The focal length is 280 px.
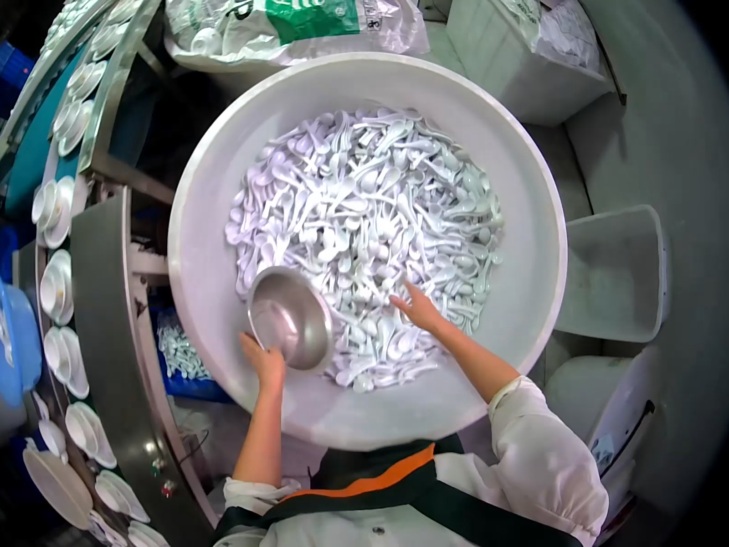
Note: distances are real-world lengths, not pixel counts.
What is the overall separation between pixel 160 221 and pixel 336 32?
0.729 m

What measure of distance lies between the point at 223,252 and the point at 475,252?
68.2 centimetres

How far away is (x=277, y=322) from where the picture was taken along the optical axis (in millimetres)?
660

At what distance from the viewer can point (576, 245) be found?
115.7cm

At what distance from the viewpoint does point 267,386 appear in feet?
1.374

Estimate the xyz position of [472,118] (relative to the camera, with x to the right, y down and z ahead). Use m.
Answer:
(0.308, -0.415, 0.645)

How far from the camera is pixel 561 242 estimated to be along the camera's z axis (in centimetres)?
51.3

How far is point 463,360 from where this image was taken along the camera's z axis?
455mm

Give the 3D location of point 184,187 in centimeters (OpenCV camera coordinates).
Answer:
(-37.9, -18.1, 48.5)

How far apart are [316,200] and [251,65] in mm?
392

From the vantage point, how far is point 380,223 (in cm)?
69.8

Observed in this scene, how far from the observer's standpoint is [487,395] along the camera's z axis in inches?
15.54

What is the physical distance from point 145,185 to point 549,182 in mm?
961

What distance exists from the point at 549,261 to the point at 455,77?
47.5 cm

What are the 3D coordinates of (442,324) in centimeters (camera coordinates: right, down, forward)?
(14.4, 9.4, 49.7)

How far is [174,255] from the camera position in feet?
1.582

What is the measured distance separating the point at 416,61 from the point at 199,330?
767 mm

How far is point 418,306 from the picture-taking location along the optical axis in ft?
1.804
